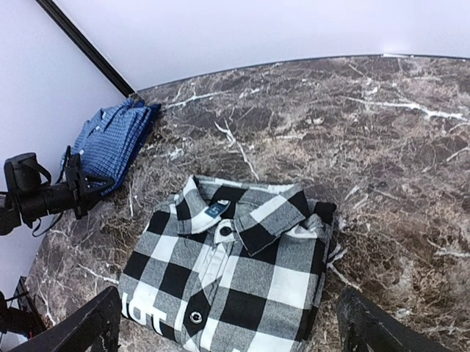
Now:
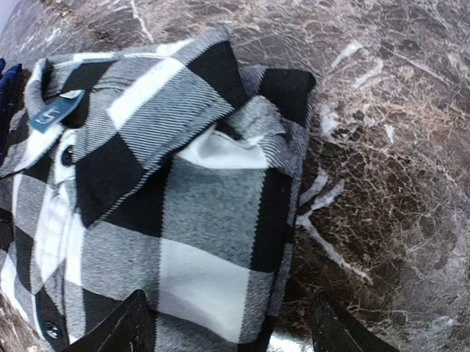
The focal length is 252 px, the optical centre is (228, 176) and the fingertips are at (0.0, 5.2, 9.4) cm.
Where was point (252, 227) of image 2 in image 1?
[311, 258]
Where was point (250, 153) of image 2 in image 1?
[311, 233]
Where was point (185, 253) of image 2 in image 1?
[283, 271]
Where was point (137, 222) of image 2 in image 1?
[265, 258]
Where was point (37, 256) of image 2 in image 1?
[200, 275]
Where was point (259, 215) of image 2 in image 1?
[313, 255]
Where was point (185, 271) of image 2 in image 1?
[282, 279]
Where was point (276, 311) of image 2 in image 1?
[317, 304]
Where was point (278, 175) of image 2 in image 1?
[320, 241]
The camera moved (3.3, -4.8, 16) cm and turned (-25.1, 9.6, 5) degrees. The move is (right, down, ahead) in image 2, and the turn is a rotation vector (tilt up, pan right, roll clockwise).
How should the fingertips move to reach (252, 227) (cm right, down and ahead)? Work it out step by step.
Same point in image 1: (311, 258)
Lens distortion: too large to triangulate
Estimated depth ≈ 8.4 cm
Right of the camera = (x − centre x) × depth ÷ focal length = (252 − 228) × 8.4 ÷ 252 = 0.8 cm
Down from the camera = (y − centre y) × depth ÷ focal length = (227 − 176) × 8.4 ÷ 252 = 1.7 cm
Offset = (right, down, depth) − fingertips = (0.8, 1.7, 8.4) − (0.0, 5.2, 9.4) = (0.8, -3.5, -1.0) cm
Would the fingertips close on that exact spot? no
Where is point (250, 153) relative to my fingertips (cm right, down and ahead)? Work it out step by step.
Same point in image 1: (311, 233)
Lens distortion: too large to triangulate
Estimated depth ≈ 8.3 cm
Right of the camera = (x − centre x) × depth ÷ focal length = (250 − 228) × 8.3 ÷ 252 = 0.7 cm
Down from the camera = (y − centre y) × depth ÷ focal length = (153 − 176) × 8.3 ÷ 252 = -0.8 cm
Offset = (right, down, depth) − fingertips = (0.7, -0.8, 8.3) − (0.0, 5.2, 9.4) = (0.7, -6.0, -1.1) cm
Would the fingertips close on that exact spot? no
